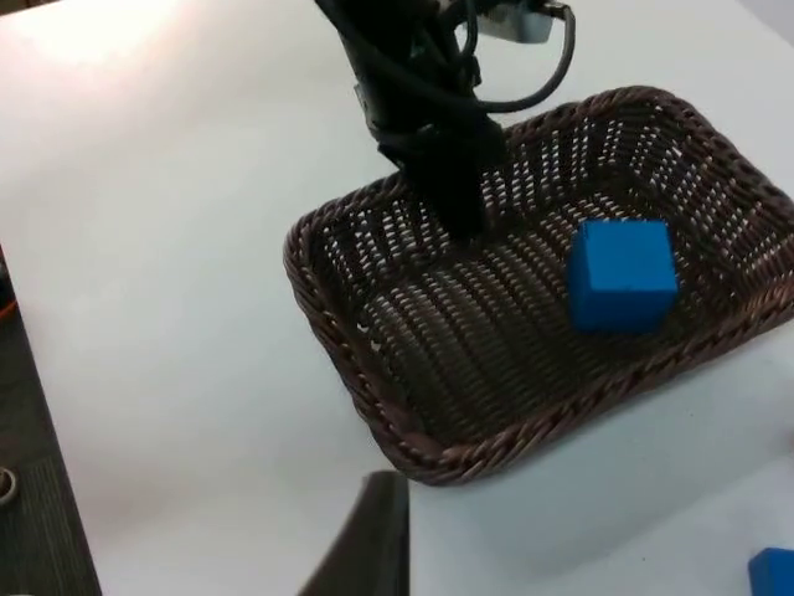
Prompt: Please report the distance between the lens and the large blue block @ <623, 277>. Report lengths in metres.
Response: 0.466 metres.

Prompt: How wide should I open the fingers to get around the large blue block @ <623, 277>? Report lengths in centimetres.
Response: 7.1 centimetres.

